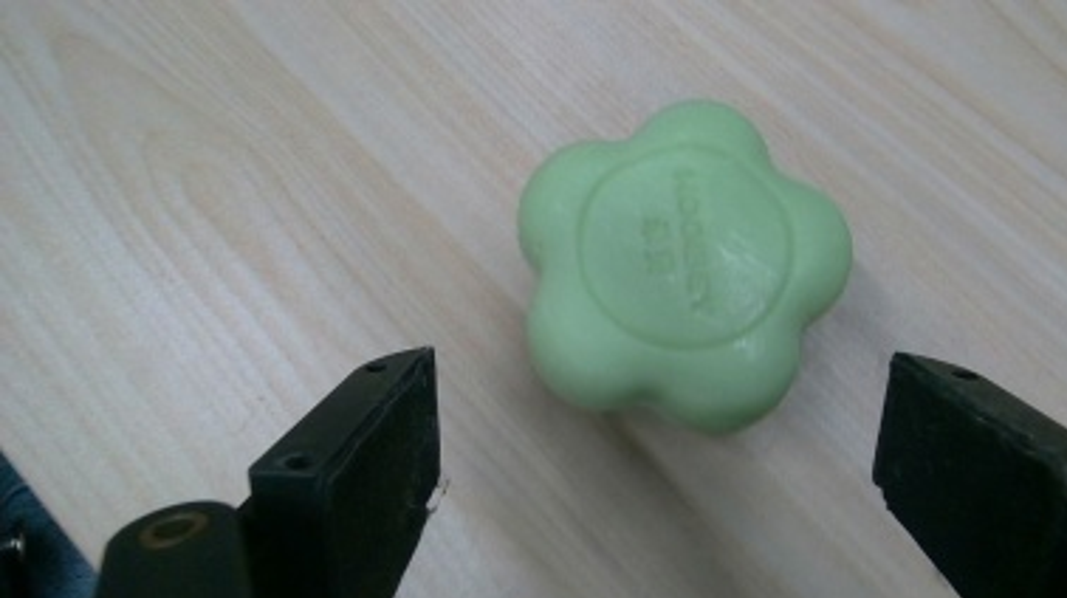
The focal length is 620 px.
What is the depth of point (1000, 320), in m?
0.146
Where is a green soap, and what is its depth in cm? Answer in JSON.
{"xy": [687, 249], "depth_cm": 10.9}
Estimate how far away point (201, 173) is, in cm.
15.0
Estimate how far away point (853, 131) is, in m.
0.154
